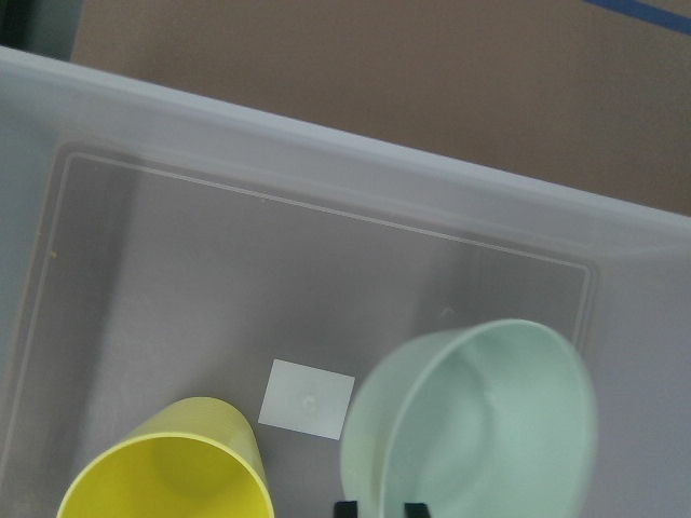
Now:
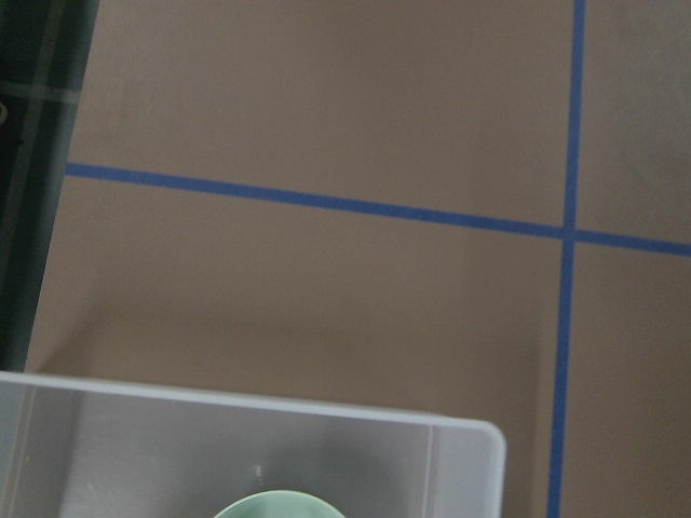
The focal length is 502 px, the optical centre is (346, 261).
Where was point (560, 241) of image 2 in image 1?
out of view
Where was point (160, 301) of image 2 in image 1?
[250, 62]
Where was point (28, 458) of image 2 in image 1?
[58, 253]
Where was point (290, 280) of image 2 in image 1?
[430, 58]
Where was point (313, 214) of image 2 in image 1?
out of view
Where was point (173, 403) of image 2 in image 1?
[261, 203]
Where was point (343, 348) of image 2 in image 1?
[489, 161]
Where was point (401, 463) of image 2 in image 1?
[544, 315]
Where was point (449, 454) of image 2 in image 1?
[617, 307]
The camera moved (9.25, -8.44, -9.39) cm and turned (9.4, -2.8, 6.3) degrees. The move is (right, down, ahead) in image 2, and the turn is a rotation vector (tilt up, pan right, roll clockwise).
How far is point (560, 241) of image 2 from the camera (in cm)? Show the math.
Match in image 1: out of view, so can't triangulate
Depth by eye ~ 40.4 cm
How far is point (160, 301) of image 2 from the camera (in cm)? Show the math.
Match in image 1: (250, 62)
Lens distortion: small
With the camera's turn undone = (250, 62) rotated by (-9.4, 2.8, -6.3) degrees = (263, 163)
Shift in y = 163 - 301 = -138 px
Pixels from centre = 163 - 261 = -98 px
Depth = (focal length * move down - pixels from centre * move ahead) / shift = (502 * (-8.44) - (-98) * (-9.39)) / (-138) = (-4236.88 - 920.22) / (-138) = -5157.1 / (-138) = 37.4 cm
